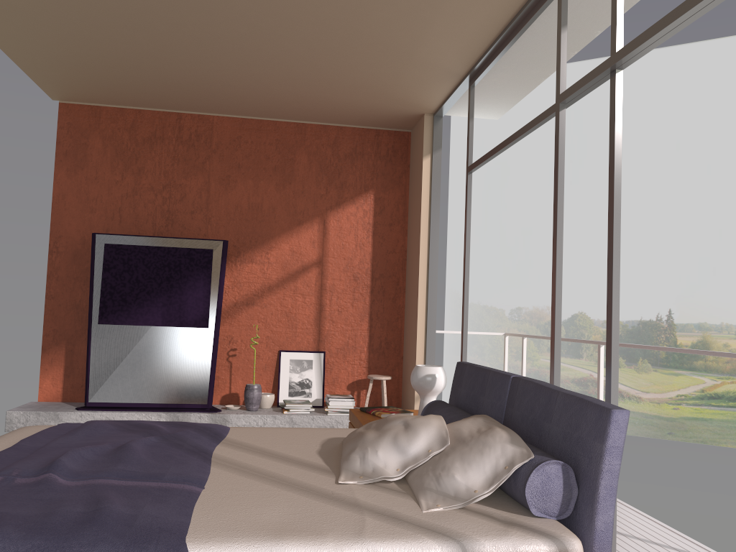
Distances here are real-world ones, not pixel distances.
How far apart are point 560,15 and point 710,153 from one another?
1933 centimetres

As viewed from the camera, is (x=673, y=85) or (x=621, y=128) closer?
(x=621, y=128)

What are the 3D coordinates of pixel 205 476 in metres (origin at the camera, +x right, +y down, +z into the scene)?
(-0.61, 0.75, 2.39)

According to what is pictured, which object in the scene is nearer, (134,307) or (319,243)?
(134,307)

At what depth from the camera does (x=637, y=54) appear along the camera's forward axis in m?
2.76

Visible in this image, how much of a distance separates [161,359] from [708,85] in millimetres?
20346

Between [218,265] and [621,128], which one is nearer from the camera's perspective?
[621,128]

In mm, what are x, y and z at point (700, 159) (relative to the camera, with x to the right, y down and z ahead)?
(10507, -3669, 20146)

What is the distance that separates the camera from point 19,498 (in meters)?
1.94

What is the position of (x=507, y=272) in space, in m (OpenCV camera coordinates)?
(5.06, -0.12, 23.08)

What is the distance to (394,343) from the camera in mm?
6547

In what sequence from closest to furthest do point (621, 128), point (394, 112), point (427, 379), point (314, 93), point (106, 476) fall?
point (106, 476), point (621, 128), point (427, 379), point (314, 93), point (394, 112)

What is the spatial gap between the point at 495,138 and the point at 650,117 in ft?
17.4

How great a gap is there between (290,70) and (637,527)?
408 centimetres

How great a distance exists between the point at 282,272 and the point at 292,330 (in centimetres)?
59

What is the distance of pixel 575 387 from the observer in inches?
849

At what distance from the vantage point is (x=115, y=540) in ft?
5.52

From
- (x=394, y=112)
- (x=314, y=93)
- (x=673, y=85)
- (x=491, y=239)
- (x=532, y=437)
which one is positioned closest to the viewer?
(x=532, y=437)

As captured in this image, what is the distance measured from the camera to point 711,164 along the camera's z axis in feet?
65.5

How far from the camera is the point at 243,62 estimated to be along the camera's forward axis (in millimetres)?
5036

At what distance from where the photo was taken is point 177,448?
9.05 feet

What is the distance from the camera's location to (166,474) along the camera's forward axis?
2336mm

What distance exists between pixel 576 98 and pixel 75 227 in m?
4.82
